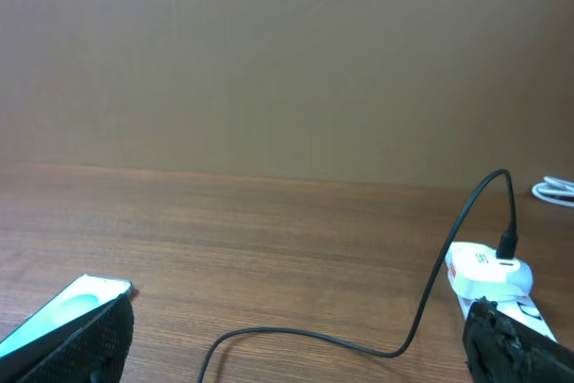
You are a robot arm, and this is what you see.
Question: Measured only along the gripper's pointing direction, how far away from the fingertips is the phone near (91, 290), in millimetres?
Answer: 210 mm from the fingertips.

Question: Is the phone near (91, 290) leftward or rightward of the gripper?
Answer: Left, as far as I can tell.

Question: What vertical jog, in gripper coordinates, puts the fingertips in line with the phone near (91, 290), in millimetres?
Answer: Go 175 mm down.

